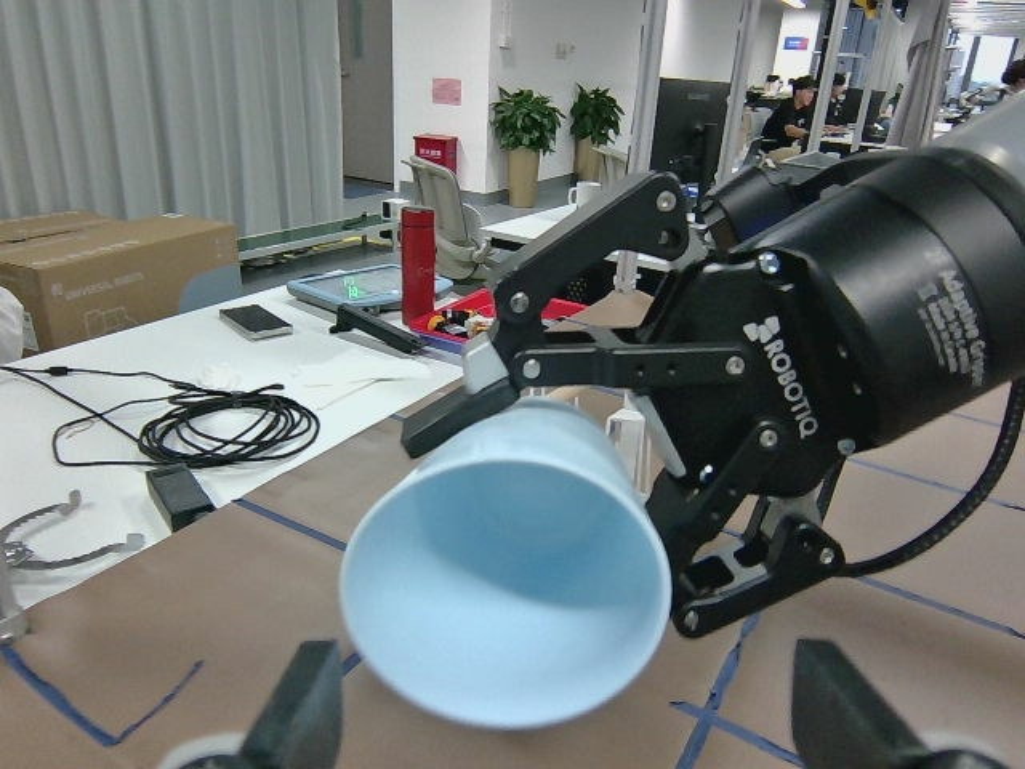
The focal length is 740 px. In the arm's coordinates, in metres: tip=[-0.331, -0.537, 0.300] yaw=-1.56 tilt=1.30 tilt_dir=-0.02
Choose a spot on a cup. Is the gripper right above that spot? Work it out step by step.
Cup: pixel (505, 587)
Where the gripper would land: below the image
Offset right in the image ≈ -0.014 m
Offset up in the image ≈ 0.055 m
Image right, in the arm's axes = (cos(yaw), sin(yaw)) = (cos(-1.56), sin(-1.56)) = (0.011, -1.000)
Image up, in the arm's axes = (-sin(yaw), cos(yaw)) = (1.000, 0.011)
Move = offset right × image right + offset up × image up = -0.014 × (0.011, -1.000) + 0.055 × (1.000, 0.011) = (0.055, 0.015) m
New position = tip + move = (-0.331, -0.537) + (0.055, 0.015) = (-0.276, -0.522) m
Length of the move = √(0.055² + 0.015²) = 0.057 m
Lined up (within 0.02 m)? 0.057 ≥ 0.02, so no
